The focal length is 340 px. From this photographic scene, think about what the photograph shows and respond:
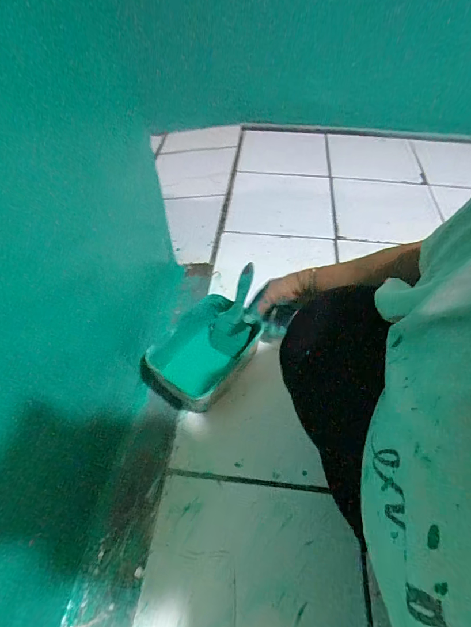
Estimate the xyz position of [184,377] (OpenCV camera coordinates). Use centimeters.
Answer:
(-10.0, 12.6, 66.9)

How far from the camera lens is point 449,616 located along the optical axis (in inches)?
6.38

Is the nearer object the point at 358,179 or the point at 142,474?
the point at 142,474

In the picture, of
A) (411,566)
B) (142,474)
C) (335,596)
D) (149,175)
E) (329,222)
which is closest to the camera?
(411,566)

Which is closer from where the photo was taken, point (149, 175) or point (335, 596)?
point (335, 596)

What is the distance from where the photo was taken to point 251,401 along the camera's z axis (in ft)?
2.036

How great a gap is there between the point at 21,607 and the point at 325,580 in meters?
0.399

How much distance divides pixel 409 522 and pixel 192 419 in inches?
18.31

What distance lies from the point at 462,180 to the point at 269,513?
49.57 inches

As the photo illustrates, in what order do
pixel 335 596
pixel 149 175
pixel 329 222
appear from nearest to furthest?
pixel 335 596
pixel 149 175
pixel 329 222

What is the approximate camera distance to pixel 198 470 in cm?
56.0

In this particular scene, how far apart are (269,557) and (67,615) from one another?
10.85 inches

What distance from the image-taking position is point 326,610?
459 millimetres

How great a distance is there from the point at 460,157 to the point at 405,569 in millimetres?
1568

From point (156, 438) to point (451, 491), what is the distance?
19.55 inches

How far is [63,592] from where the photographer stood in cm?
45.6

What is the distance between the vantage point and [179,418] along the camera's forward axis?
0.616 meters

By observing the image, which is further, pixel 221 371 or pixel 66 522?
pixel 221 371

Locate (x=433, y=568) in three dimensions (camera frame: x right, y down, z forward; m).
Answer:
(0.100, 0.129, 0.172)

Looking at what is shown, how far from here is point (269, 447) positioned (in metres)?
0.579

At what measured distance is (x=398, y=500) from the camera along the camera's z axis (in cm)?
19.8

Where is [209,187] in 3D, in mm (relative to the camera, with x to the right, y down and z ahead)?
(-91, -437, 1184)

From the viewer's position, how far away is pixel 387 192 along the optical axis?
1164 mm
